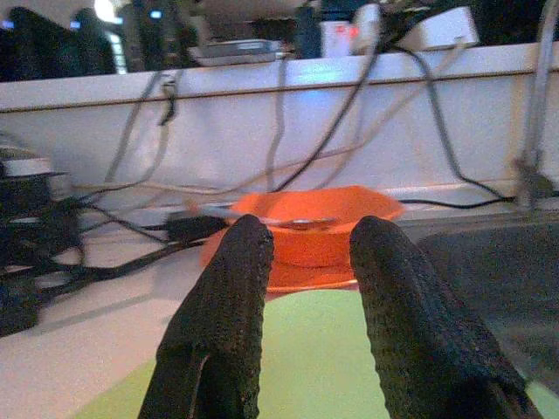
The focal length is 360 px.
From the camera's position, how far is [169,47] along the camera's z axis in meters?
0.528

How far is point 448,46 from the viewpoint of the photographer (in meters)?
0.478

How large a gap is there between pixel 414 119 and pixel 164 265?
0.411 metres

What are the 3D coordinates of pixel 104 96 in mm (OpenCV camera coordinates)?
(-260, -168, 512)

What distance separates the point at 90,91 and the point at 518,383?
0.592 metres

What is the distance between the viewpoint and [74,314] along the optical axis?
32.4cm

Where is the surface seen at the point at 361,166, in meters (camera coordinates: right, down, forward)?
(0.122, -0.069, 0.544)

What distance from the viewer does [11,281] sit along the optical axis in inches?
12.59

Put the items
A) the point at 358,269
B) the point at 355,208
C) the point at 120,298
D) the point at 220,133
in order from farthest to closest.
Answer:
the point at 220,133, the point at 355,208, the point at 120,298, the point at 358,269

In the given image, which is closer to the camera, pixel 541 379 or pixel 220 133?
pixel 541 379

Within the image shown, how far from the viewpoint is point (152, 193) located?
54.6 centimetres

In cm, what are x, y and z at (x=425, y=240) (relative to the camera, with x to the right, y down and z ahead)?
(18.9, 3.9, 46.2)

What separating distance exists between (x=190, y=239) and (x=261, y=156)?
0.164 m

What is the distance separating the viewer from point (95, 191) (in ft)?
1.789

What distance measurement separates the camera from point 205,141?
53.5 cm

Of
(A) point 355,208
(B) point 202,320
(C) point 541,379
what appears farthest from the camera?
(A) point 355,208

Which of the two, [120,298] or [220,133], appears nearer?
[120,298]

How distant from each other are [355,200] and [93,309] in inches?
12.28

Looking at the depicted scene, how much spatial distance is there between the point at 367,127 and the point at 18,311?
471 millimetres

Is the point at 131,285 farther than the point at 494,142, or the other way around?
the point at 494,142

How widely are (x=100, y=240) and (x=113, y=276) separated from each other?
0.157 metres

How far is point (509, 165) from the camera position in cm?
55.4

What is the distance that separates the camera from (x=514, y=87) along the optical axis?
1.724 feet
